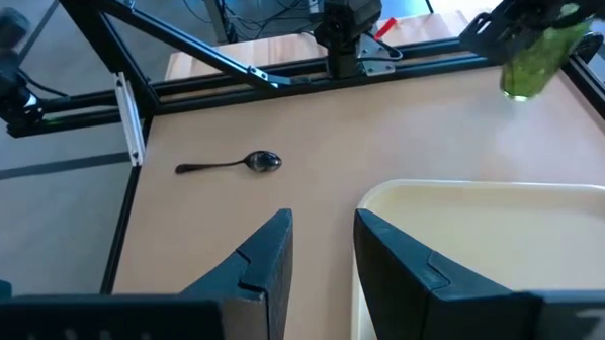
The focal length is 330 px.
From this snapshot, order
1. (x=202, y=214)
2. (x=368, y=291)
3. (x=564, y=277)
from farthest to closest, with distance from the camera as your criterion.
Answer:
1. (x=202, y=214)
2. (x=564, y=277)
3. (x=368, y=291)

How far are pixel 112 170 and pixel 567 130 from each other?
28.10 inches

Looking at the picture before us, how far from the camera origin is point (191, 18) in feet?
6.159

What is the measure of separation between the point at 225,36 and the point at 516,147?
1.336 m

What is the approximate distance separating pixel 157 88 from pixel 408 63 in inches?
18.25

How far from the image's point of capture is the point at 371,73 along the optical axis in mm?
572

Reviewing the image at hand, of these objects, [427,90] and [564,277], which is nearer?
[564,277]

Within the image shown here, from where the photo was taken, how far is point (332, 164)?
50.2cm

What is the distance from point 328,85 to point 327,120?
7.5 cm

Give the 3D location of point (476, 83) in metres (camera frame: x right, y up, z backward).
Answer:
(0.295, 0.147, -0.563)

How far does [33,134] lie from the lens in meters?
0.609

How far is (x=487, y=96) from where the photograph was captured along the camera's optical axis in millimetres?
544

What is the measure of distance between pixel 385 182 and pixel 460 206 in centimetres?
10.2

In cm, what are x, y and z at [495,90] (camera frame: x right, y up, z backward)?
(32.0, 13.2, -54.9)

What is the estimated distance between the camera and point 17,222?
0.514m

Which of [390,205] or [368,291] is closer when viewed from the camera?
[368,291]

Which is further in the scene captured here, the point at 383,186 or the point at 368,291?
the point at 383,186

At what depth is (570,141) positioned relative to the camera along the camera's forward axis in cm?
47.7

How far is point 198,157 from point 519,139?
1.620 ft

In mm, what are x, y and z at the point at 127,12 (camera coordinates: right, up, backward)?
(-237, 213, -446)

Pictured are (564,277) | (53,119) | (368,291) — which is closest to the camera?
(368,291)

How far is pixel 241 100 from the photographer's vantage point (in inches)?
23.45

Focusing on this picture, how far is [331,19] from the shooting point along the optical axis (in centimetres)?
49.3
